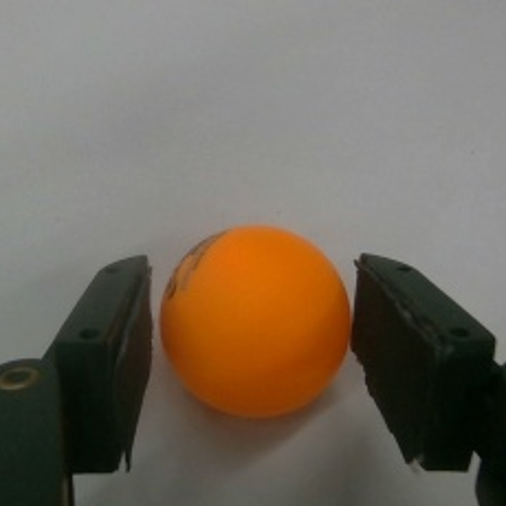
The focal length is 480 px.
Does the orange ball fit in 1 cm of space side to side? Write 1 for yes and 0 for no.
=> 0
Report the depth value at the orange ball. Round it.
=> 8 cm.
